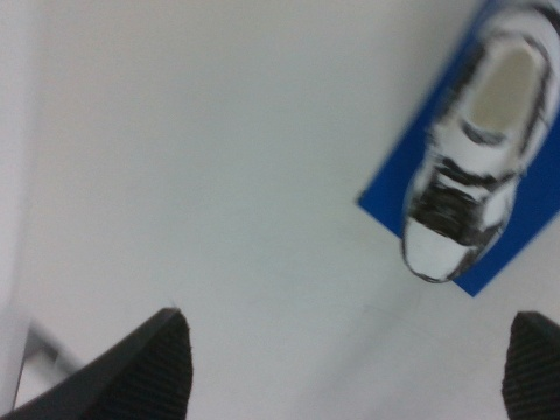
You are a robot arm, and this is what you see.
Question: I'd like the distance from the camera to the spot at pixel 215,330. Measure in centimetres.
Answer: The camera is 49.2 centimetres from the spot at pixel 215,330.

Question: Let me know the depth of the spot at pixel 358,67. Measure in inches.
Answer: About 12.9 inches.

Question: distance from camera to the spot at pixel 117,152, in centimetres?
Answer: 47.4 centimetres, roughly.

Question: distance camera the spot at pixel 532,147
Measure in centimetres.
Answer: Around 24.4 centimetres.

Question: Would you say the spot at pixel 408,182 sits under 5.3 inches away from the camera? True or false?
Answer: False

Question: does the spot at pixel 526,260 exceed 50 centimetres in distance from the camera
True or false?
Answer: False

